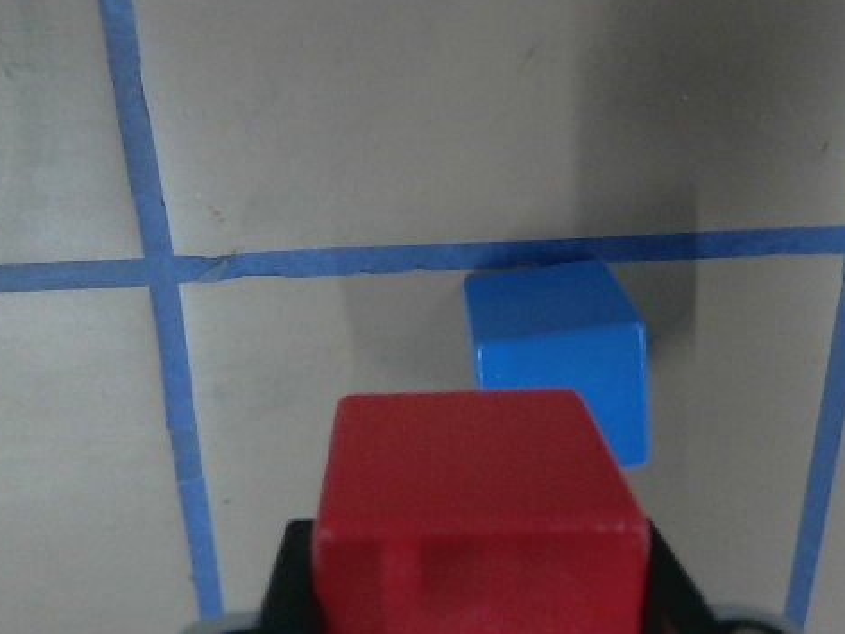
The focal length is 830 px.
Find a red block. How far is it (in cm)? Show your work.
Location: (480, 548)
Edge pixels: (315, 541), (647, 541)
Size in pixels = 647 − 315 = 332 px
Physical size ≈ 4.9 cm
Distance from the camera = focal length × physical size ÷ size in pixels = 830 × 4.9 ÷ 332 = 12.3 cm
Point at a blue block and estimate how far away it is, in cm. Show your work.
Location: (552, 326)
Edge pixels: (476, 379), (645, 359)
Size in pixels = √((645 − 476)² + (379 − 359)²) = 170 px
Physical size ≈ 4.9 cm
Distance from the camera = focal length × physical size ÷ size in pixels = 830 × 4.9 ÷ 170 = 23.9 cm
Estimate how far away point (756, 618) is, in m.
0.115
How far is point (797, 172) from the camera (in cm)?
27.2
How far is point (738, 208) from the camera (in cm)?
27.6
